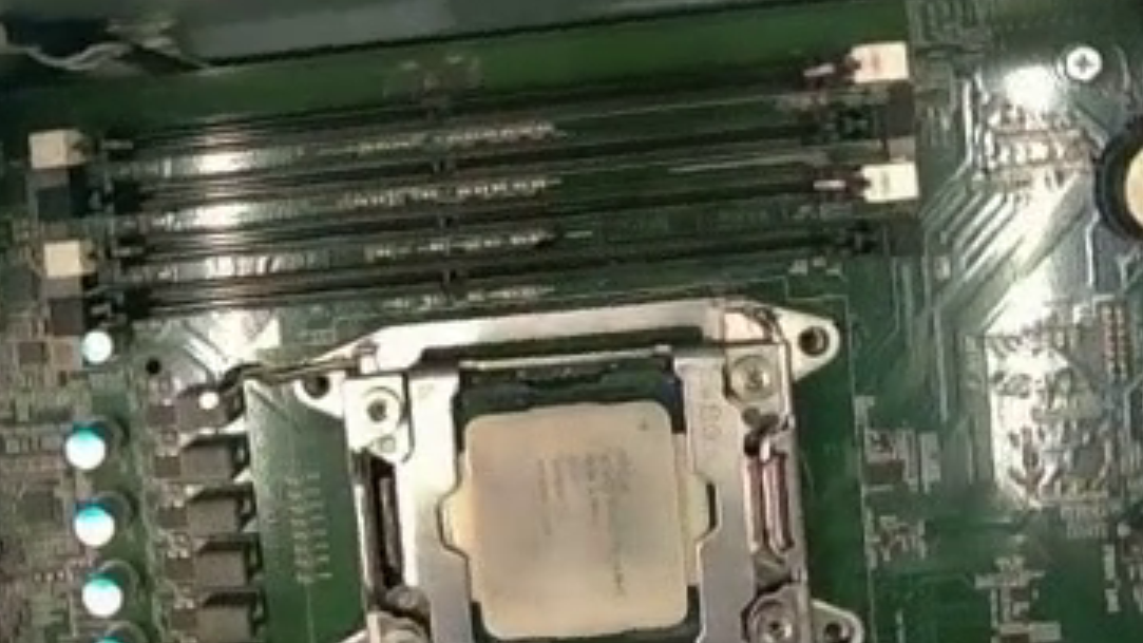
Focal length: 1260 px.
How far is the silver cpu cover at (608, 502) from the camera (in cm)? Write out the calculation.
Actual size ≈ 8.2 cm
Opposite edges: (358, 522), (800, 488)
Size in the image = √((800 - 358)² + (522 - 488)²) = 443 px
Depth = focal length × actual size / size in the image = 1260 × 8.2 / 443 = 23.3 cm
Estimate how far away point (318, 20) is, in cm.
23.1
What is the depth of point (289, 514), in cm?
24.4
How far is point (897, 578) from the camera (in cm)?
23.5
